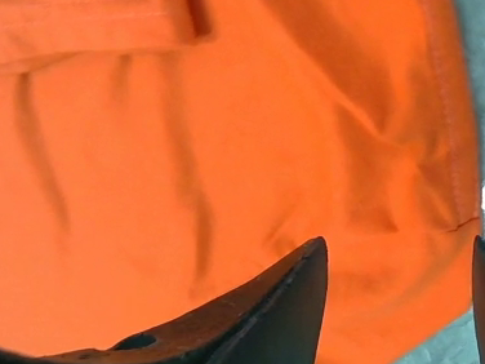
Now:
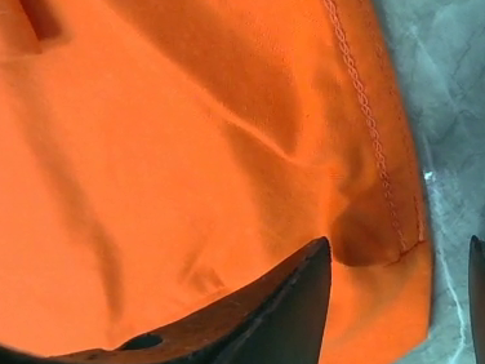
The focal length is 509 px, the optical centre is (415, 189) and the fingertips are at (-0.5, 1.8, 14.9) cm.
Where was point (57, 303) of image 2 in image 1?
[152, 262]
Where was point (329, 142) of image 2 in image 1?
[413, 125]
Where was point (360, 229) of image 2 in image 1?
[429, 198]
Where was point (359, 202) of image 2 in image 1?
[430, 175]
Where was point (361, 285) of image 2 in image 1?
[423, 249]
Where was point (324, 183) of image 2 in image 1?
[405, 159]
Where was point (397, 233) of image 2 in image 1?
[457, 206]
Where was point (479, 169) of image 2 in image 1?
out of view
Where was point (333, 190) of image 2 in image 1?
[411, 164]
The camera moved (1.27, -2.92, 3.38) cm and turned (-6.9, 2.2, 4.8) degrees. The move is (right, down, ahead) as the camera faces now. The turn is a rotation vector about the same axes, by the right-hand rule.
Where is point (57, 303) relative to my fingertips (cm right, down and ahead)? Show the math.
Same point in image 1: (152, 262)
Lens distortion: small
Without the rotation = (152, 262) rotated by (6.9, -2.2, -4.8) degrees = (135, 224)
Shift in y = 224 - 303 = -79 px
Pixels from centre = 224 - 189 = 35 px
Depth = (focal length × move down - pixels from centre × move ahead) / shift = (509 × (-2.92) - 35 × 3.38) / (-79) = (-1486.28 - 118.3) / (-79) = -1604.58 / (-79) = 20.3 cm
Right of the camera ≈ -14.5 cm
Down from the camera ≈ 4.6 cm
Offset = (right, down, depth) - fingertips = (-14.5, 4.6, 20.3) - (-0.5, 1.8, 14.9) = (-14.0, 2.8, 5.4) cm
Between the fingers? no
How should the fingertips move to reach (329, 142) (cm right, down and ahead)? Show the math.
Same point in image 1: (413, 125)
Lens distortion: small
Without the rotation = (413, 125) rotated by (6.9, -2.2, -4.8) degrees = (385, 63)
Shift in y = 63 - 142 = -79 px
Pixels from centre = 63 - 189 = -126 px
Depth = (focal length × move down - pixels from centre × move ahead) / shift = (509 × (-2.92) - (-126) × 3.38) / (-79) = (-1486.28 - (-425.88)) / (-79) = -1060.4 / (-79) = 13.4 cm
Right of the camera = (x - centre x) × depth / focal length = (329 - 415) × 13.4 / 509 = -2.3 cm
Down from the camera = (y - centre y) × depth / focal length = (142 - 189) × 13.4 / 509 = -1.2 cm
Offset = (right, down, depth) - fingertips = (-2.3, -1.2, 13.4) - (-0.5, 1.8, 14.9) = (-1.8, -3.0, -1.5) cm
Between the fingers? no
